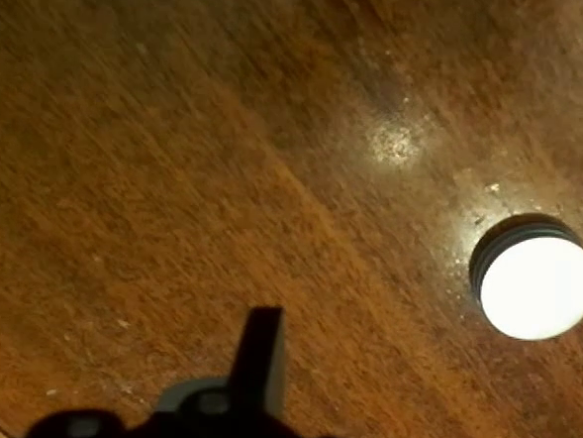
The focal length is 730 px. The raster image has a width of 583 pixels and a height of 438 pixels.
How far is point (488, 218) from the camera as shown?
254mm

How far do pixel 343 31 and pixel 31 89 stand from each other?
0.335ft

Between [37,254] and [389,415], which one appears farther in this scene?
[389,415]

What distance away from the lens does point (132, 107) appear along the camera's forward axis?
243 mm

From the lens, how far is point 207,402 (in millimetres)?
114

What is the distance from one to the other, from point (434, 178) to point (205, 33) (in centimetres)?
8.9

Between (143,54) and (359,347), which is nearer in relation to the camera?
(143,54)

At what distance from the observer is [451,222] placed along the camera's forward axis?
25.5cm

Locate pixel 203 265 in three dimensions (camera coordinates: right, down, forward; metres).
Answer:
(-0.032, 0.017, 0.264)

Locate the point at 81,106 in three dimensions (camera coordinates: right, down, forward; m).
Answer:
(-0.068, -0.036, 0.244)

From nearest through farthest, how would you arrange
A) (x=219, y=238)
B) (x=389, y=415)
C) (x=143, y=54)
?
(x=143, y=54) < (x=219, y=238) < (x=389, y=415)

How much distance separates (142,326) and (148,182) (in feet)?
0.189

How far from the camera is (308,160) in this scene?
248mm

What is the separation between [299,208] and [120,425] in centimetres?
15.2

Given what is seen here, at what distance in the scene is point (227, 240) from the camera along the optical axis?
0.260 metres

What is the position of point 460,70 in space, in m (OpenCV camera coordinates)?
(0.055, -0.048, 0.235)

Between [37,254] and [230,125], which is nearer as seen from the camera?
[230,125]

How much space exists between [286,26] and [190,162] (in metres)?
0.055

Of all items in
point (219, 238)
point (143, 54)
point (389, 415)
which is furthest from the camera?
point (389, 415)

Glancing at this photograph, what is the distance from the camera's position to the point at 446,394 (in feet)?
0.928

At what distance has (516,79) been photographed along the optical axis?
0.235 meters

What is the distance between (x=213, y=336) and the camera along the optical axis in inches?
10.86

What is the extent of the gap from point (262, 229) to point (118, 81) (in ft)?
0.224
